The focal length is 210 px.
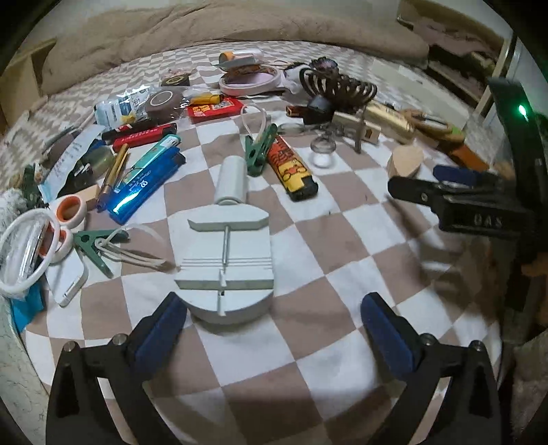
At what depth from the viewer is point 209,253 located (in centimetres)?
9.9

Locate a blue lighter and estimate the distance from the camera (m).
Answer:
(147,192), 0.141 m

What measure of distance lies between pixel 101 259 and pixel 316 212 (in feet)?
0.495

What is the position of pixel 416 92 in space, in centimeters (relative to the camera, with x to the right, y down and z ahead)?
(38.8, -38.2, 36.3)

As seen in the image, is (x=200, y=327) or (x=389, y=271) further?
(x=389, y=271)

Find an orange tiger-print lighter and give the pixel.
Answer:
[291,168]

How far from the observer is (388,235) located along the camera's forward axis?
5.40 inches

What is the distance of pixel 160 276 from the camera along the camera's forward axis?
110 millimetres

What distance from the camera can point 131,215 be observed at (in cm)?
13.2

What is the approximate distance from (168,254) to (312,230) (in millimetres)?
92

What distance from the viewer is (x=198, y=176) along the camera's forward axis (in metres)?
0.155

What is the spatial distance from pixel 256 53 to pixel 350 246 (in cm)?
38.4

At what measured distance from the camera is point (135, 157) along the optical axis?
0.168 metres

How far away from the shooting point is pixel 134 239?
12.1 centimetres

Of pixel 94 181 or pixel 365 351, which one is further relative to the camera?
pixel 94 181

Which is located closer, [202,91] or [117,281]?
[117,281]

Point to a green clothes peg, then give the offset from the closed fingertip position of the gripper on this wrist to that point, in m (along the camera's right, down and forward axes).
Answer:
(259,151), offset (-0.010, -0.101, 0.027)

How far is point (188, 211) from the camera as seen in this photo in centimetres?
13.6

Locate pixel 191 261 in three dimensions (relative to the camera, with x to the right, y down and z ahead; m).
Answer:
(-0.038, 0.013, 0.095)

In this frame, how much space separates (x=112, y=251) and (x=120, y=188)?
58 mm

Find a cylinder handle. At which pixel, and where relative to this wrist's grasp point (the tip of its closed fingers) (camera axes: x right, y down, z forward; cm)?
[232,179], offset (-2.5, -7.0, -0.2)
